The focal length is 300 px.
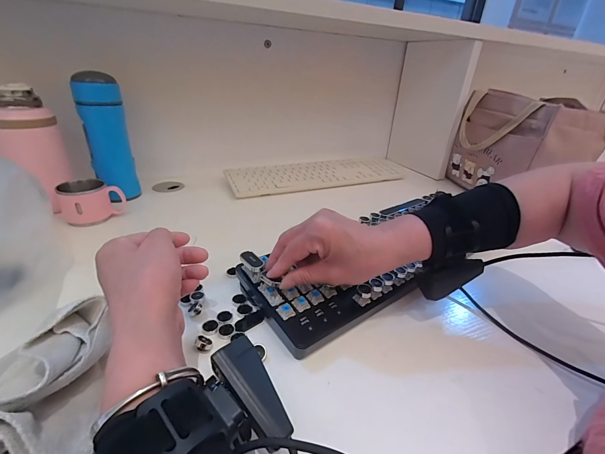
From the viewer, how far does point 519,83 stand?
3.863 feet

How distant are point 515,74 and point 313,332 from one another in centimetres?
133.6

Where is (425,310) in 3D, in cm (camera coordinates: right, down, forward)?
(14.4, 9.8, 34.6)

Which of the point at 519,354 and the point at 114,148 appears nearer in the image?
the point at 519,354

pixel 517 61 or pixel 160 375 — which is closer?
pixel 160 375

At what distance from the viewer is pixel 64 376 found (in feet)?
0.664

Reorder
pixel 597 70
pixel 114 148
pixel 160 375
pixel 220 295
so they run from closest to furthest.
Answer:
pixel 160 375 < pixel 220 295 < pixel 114 148 < pixel 597 70

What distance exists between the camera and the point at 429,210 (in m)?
0.301

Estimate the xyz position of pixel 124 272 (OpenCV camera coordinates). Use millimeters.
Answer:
(-123, 31, 204)

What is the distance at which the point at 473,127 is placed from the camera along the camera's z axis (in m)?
0.670

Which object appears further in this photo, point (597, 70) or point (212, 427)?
point (597, 70)

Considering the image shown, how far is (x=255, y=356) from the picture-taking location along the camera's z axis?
20.6 centimetres

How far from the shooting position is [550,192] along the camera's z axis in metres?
0.285

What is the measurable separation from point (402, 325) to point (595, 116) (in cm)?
58.3

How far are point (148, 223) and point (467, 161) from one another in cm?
70.3

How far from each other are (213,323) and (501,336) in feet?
1.004

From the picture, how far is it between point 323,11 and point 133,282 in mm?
490

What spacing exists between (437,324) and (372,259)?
0.422 feet

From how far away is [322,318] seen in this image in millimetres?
294

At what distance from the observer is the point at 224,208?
0.588 metres

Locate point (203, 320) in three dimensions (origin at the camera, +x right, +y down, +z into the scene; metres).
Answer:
(-0.104, 0.099, 0.311)

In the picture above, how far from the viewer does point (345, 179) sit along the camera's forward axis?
2.257ft

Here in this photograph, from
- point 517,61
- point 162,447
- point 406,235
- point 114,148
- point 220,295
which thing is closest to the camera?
point 162,447
